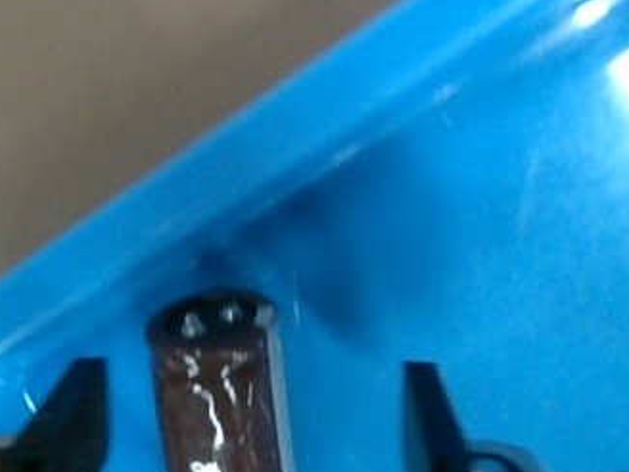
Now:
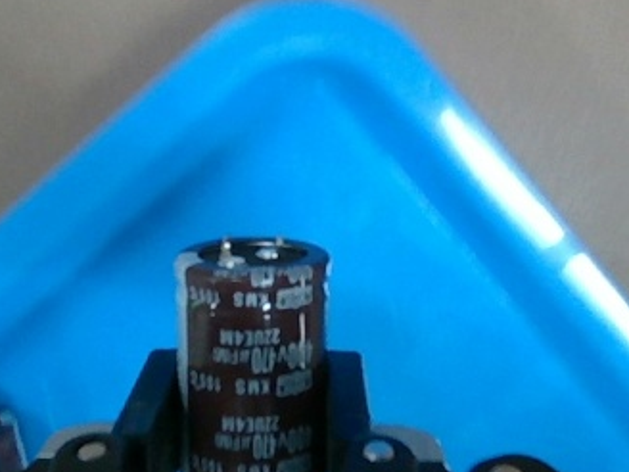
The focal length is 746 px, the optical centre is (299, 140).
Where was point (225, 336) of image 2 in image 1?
moved
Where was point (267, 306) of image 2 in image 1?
moved
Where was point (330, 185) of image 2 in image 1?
out of view
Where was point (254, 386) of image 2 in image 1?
moved
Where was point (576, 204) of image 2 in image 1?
out of view
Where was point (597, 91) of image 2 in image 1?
out of view
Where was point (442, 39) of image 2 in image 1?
out of view
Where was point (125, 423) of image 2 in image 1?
on the gripper
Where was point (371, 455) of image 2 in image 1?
on the gripper
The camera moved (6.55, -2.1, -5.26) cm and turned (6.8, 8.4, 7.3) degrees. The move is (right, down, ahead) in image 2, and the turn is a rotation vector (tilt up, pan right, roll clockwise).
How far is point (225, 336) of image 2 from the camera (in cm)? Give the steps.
Same point in image 1: it moved, so can't triangulate
Estimated depth ≈ 13.4 cm
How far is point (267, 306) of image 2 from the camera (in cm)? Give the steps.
Same point in image 1: it moved, so can't triangulate
Estimated depth ≈ 13.4 cm
